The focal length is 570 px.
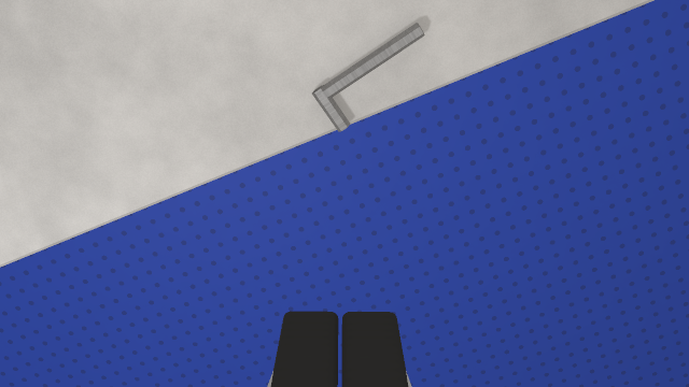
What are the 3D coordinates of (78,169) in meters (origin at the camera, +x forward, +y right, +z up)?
(0.345, -0.162, 0.015)

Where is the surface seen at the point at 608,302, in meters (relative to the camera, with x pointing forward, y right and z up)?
(1.144, 0.531, -0.220)

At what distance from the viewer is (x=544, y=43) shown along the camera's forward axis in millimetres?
323

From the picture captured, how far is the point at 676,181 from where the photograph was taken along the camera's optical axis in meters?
1.043

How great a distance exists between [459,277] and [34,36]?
0.926m

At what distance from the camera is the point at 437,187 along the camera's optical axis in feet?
3.405

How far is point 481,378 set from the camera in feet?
3.976

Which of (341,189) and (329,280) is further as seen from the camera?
(329,280)

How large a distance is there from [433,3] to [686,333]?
1.157 m

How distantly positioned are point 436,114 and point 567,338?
1.850 ft

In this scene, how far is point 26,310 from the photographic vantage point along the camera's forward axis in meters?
1.120

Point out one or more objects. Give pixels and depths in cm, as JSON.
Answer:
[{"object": "hex key", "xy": [361, 71], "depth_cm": 31.9}]

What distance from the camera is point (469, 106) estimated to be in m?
0.981

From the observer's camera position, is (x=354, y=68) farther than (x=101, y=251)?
No

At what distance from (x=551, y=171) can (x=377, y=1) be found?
2.643ft

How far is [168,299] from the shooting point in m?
1.118

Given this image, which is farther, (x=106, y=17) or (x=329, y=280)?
(x=329, y=280)

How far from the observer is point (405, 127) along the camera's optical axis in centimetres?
99.2
